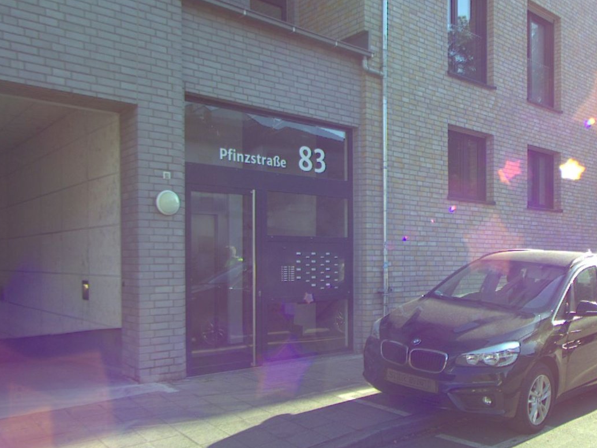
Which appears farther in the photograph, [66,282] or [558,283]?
[66,282]

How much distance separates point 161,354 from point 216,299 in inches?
112

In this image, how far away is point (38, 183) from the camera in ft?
32.5

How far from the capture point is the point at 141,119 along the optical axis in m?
6.64

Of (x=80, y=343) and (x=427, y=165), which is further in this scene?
(x=427, y=165)

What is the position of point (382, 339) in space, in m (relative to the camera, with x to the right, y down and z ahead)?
(0.81, 1.08, 5.46)

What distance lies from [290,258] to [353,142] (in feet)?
6.73

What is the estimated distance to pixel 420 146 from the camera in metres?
9.45

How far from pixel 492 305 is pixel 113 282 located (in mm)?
4482

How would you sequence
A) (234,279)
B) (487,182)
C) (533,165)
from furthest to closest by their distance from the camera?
(533,165)
(487,182)
(234,279)

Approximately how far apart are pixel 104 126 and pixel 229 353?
345 centimetres

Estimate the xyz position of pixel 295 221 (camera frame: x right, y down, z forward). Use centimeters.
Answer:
(-4, -3, 1046)

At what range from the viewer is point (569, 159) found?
1252cm

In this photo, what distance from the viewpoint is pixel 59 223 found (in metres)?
8.93

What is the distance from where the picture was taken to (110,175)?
7.27 metres

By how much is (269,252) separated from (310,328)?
492 centimetres

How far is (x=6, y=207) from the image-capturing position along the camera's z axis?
11777 mm

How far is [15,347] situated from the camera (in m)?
11.6

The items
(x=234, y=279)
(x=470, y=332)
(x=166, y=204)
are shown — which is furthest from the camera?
(x=234, y=279)

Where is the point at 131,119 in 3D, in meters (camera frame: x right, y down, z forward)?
(-1.86, -1.13, 6.75)

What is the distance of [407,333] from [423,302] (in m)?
0.68

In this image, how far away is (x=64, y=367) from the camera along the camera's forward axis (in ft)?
24.5
